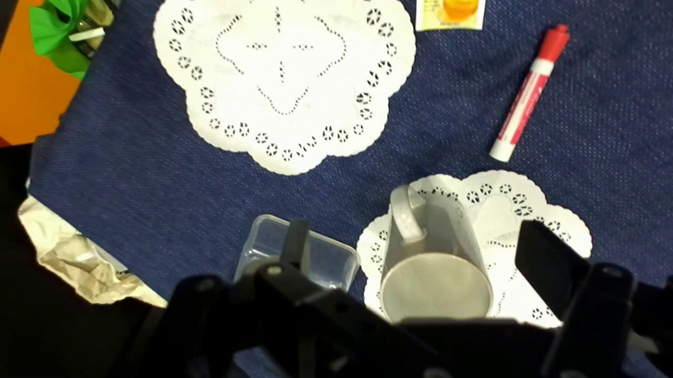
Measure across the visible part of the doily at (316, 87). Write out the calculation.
Physical size ≈ 21.6 cm
Opposite edges: (182, 87), (399, 87)
Size in the image = 399 − 182 = 217 px
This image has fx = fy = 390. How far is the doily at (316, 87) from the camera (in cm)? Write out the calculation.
Distance from the camera = focal length × physical size ÷ size in the image = 390 × 21.6 ÷ 217 = 38.8 cm
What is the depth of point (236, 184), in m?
0.428
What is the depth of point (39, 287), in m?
0.631
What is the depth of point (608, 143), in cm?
35.6
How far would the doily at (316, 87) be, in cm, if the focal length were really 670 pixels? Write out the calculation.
Distance from the camera = focal length × physical size ÷ size in the image = 670 × 21.6 ÷ 217 = 66.7 cm
